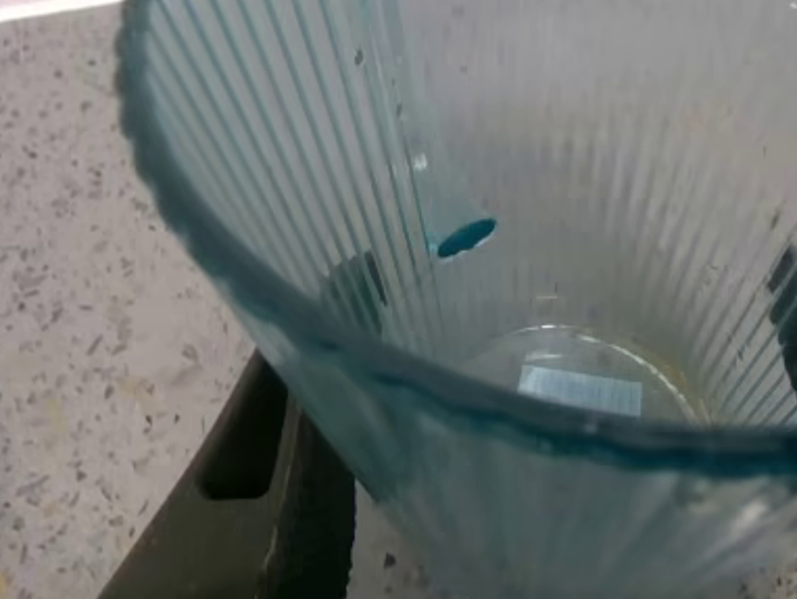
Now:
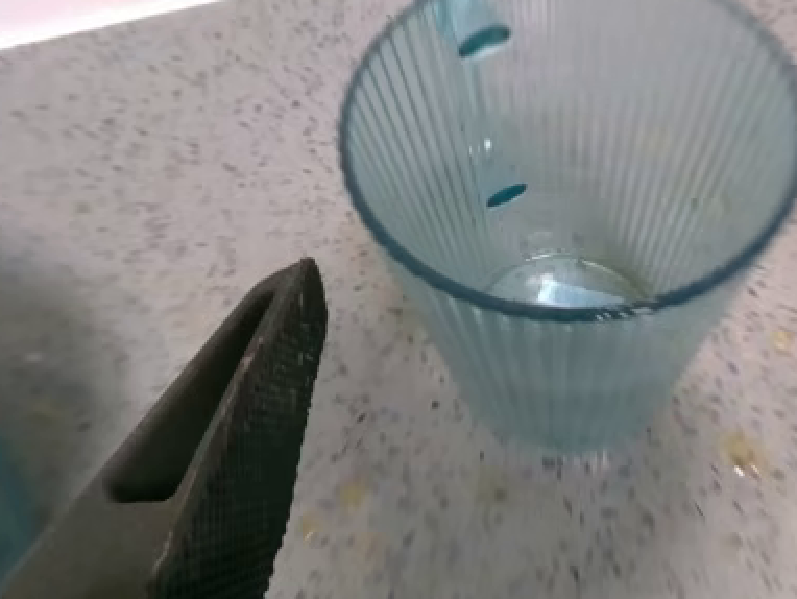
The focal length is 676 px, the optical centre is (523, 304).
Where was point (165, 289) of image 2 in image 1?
[27, 368]
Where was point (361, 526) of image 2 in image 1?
out of view
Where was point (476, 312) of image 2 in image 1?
moved
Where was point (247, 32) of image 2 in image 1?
hidden
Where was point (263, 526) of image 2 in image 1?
on the gripper
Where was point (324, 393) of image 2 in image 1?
hidden
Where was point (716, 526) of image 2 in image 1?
out of view
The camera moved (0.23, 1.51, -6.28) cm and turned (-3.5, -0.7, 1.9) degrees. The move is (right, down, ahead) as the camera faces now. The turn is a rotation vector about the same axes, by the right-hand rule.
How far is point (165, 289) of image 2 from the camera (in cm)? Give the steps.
Same point in image 1: (27, 368)
Lens distortion: small
Corrected for the turn = (27, 368) rotated by (3.5, 0.7, -1.9) degrees = (44, 342)
Disparity in x = 44 - 165 = -121 px
Pixels from centre = 44 - 523 = -479 px
Depth = (focal length × move right - pixels from centre × move ahead) / disparity = (676 × 0.23 - (-479) × (-6.28)) / (-121) = (155.48 - 3008.12) / (-121) = -2852.64 / (-121) = 23.6 cm
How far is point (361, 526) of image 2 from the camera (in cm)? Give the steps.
Same point in image 1: out of view, so can't triangulate
Depth ≈ 19.1 cm
